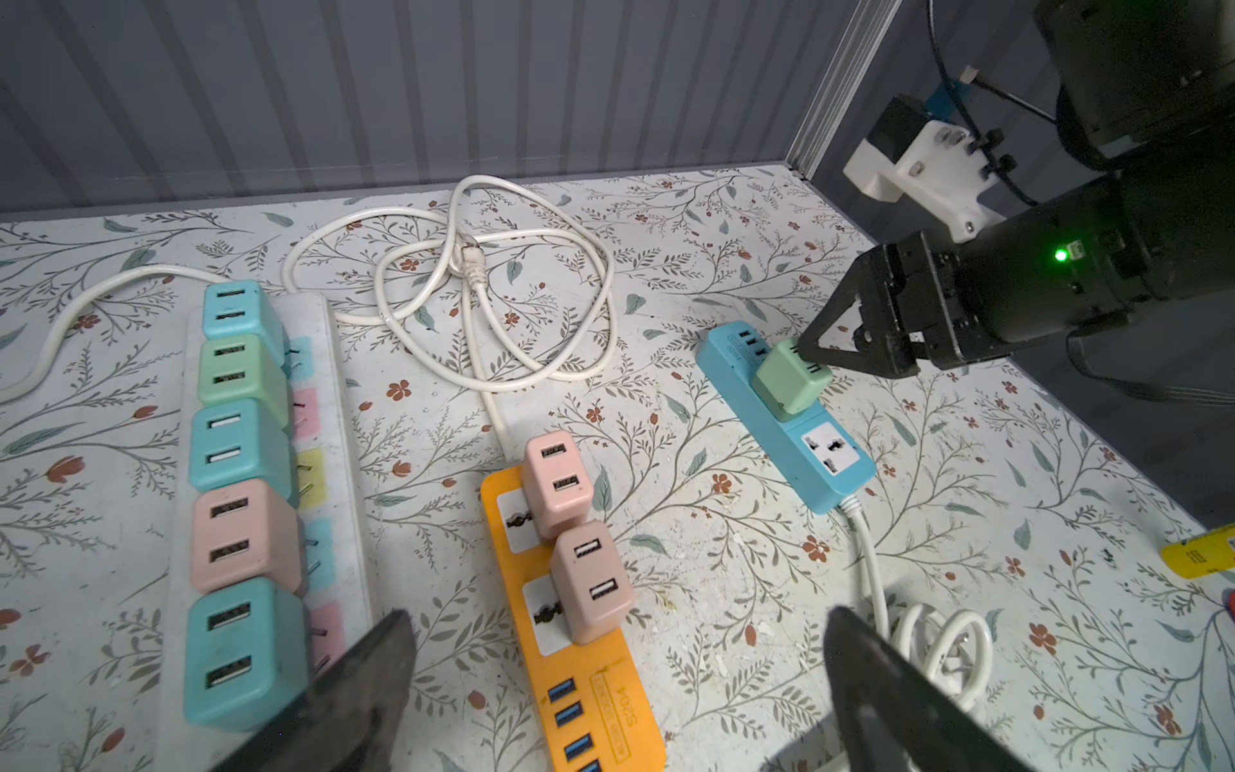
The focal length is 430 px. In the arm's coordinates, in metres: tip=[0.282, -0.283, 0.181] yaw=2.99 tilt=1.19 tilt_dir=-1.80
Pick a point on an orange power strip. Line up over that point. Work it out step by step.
Orange power strip: pixel (602, 733)
Spot straight below the gripper: (558, 710)
Gap right in the image ≈ 0.020 m
Gap up in the image ≈ -0.007 m
Image right, in the arm's axes = (cos(yaw), sin(yaw)) = (cos(2.99), sin(2.99)) = (-0.989, 0.151)
Image up, in the arm's axes = (-sin(yaw), cos(yaw)) = (-0.151, -0.989)
Move = gap right · image right + gap up · image up = 0.020 · (-0.989, 0.151) + (-0.007) · (-0.151, -0.989) = (-0.019, 0.010) m
Target = tip + move = (0.282, -0.283) + (-0.019, 0.010) = (0.263, -0.273) m
Length of the move = √((-0.019)² + 0.010²) = 0.021 m
Lined up already (within 0.02 m)? 0.021 ≥ 0.02, so no
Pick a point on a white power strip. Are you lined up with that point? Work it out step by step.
White power strip: pixel (336, 604)
Spot straight below the gripper: (558, 710)
Gap right in the image ≈ -0.109 m
Gap up in the image ≈ 0.037 m
Image right, in the arm's axes = (cos(yaw), sin(yaw)) = (cos(2.99), sin(2.99)) = (-0.989, 0.151)
Image up, in the arm's axes = (-sin(yaw), cos(yaw)) = (-0.151, -0.989)
Move = gap right · image right + gap up · image up = -0.109 · (-0.989, 0.151) + 0.037 · (-0.151, -0.989) = (0.102, -0.053) m
Target = tip + move = (0.282, -0.283) + (0.102, -0.053) = (0.384, -0.336) m
Length of the move = √(0.102² + (-0.053)²) = 0.115 m
Lined up (within 0.02 m)? 0.115 ≥ 0.02, so no
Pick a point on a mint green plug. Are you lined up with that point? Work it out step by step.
Mint green plug: pixel (791, 381)
Spot straight below the gripper: (558, 710)
Gap right in the image ≈ 0.145 m
Gap up in the image ≈ 0.179 m
Image right, in the arm's axes = (cos(yaw), sin(yaw)) = (cos(2.99), sin(2.99)) = (-0.989, 0.151)
Image up, in the arm's axes = (-sin(yaw), cos(yaw)) = (-0.151, -0.989)
Move = gap right · image right + gap up · image up = 0.145 · (-0.989, 0.151) + 0.179 · (-0.151, -0.989) = (-0.170, -0.155) m
Target = tip + move = (0.282, -0.283) + (-0.170, -0.155) = (0.112, -0.438) m
Length of the move = √((-0.170)² + (-0.155)²) = 0.230 m
Lined up (within 0.02 m)? 0.230 ≥ 0.02, so no
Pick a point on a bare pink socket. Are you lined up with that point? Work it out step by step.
Bare pink socket: pixel (246, 526)
Spot straight below the gripper: (558, 710)
Gap right in the image ≈ -0.136 m
Gap up in the image ≈ 0.050 m
Image right, in the arm's axes = (cos(yaw), sin(yaw)) = (cos(2.99), sin(2.99)) = (-0.989, 0.151)
Image up, in the arm's axes = (-sin(yaw), cos(yaw)) = (-0.151, -0.989)
Move = gap right · image right + gap up · image up = -0.136 · (-0.989, 0.151) + 0.050 · (-0.151, -0.989) = (0.127, -0.070) m
Target = tip + move = (0.282, -0.283) + (0.127, -0.070) = (0.409, -0.353) m
Length of the move = √(0.127² + (-0.070)²) = 0.145 m
Lined up (within 0.02 m)? 0.145 ≥ 0.02, so no
